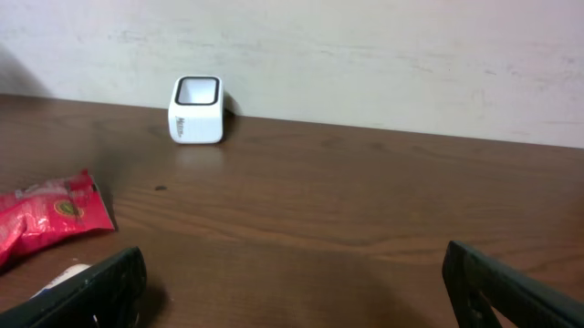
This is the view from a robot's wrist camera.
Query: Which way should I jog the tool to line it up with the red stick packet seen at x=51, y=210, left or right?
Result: left
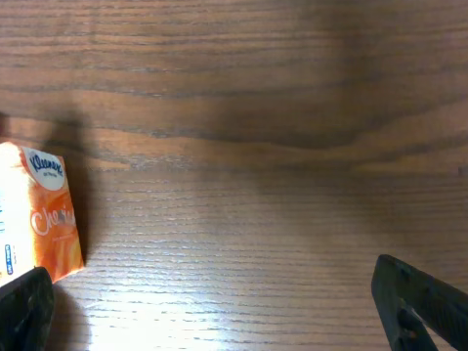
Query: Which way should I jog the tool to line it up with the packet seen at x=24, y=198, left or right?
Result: left
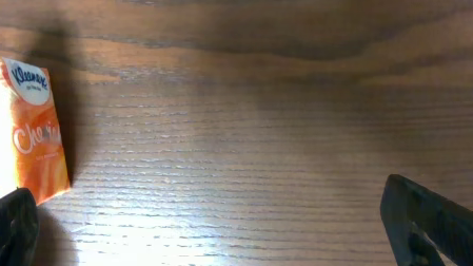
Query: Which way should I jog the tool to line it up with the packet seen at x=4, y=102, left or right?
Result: left
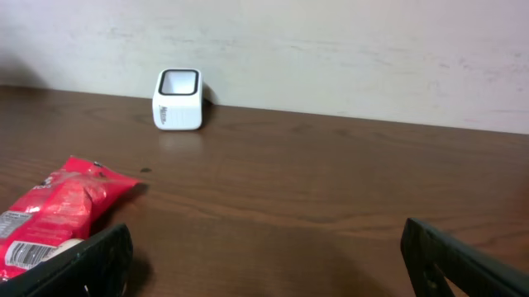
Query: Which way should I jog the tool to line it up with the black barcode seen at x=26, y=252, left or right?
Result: left
